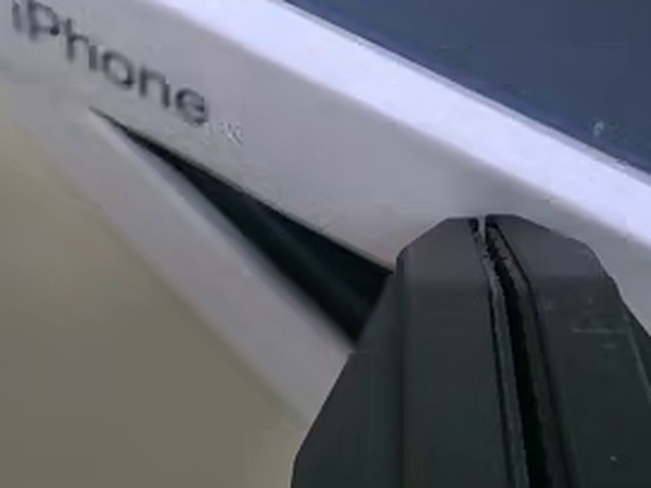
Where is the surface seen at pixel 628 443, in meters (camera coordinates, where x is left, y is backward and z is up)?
(-0.020, -0.063, -0.013)

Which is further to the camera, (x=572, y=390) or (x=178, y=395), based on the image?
(x=178, y=395)

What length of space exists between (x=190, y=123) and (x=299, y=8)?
2.0 centimetres

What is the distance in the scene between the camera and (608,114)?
0.102m

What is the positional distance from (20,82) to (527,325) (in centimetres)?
8.8

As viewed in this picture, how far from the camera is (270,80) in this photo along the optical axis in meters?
0.103

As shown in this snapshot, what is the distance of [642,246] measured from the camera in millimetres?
93

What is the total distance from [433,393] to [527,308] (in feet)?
0.046

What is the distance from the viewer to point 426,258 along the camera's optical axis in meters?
0.088

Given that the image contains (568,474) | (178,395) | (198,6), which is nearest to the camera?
(568,474)

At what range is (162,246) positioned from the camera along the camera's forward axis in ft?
0.445

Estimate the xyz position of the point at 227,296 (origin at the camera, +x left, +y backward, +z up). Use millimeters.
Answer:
(13, -131, -7)

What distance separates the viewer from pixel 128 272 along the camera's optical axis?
0.137 metres

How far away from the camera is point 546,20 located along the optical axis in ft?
0.361

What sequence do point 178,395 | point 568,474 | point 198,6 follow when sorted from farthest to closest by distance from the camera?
point 178,395 → point 198,6 → point 568,474

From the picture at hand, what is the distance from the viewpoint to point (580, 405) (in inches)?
2.57

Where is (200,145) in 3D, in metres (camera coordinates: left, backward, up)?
(0.015, -0.117, 0.012)

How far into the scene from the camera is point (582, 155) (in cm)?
9.8

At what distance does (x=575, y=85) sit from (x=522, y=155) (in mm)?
14

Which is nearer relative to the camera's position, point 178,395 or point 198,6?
point 198,6

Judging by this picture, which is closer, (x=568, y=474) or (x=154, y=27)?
(x=568, y=474)
